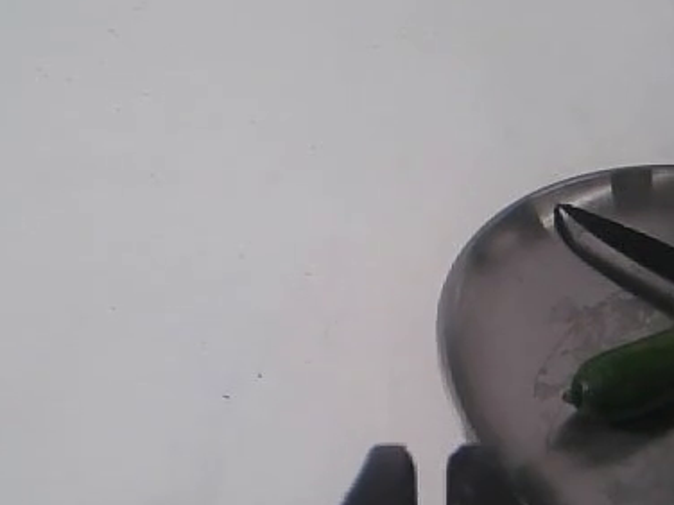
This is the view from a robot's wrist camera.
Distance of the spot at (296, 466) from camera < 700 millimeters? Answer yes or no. Yes.
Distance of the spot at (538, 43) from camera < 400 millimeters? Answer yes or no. No.
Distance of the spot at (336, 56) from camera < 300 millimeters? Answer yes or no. No.
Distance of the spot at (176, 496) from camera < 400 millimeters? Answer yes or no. Yes.
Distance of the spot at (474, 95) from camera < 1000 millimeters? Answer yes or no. Yes.
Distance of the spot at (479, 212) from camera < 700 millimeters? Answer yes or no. Yes.
